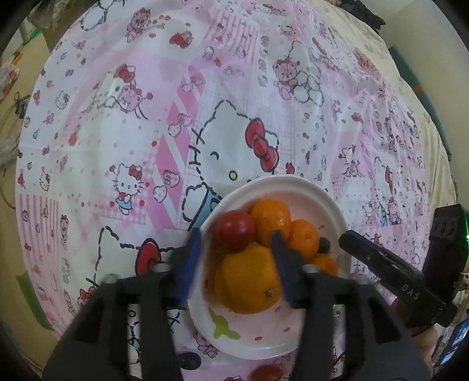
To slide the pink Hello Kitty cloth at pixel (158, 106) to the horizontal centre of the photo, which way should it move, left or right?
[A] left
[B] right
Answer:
B
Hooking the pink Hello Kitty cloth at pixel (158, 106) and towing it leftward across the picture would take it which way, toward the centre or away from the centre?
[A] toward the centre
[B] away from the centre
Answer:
B
